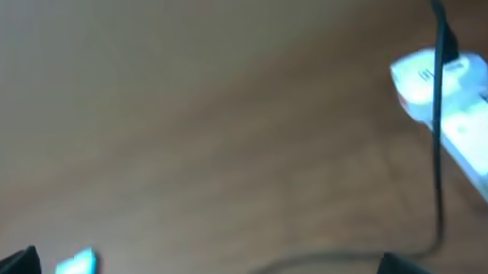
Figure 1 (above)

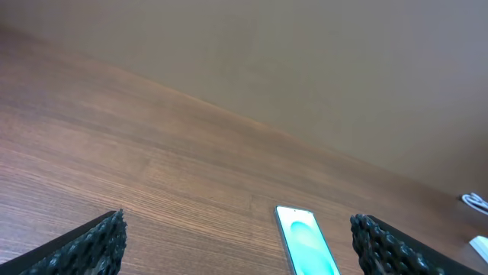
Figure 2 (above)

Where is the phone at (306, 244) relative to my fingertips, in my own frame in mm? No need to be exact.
right 87, down 210, forward 172
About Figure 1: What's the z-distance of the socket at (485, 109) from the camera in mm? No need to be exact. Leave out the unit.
298
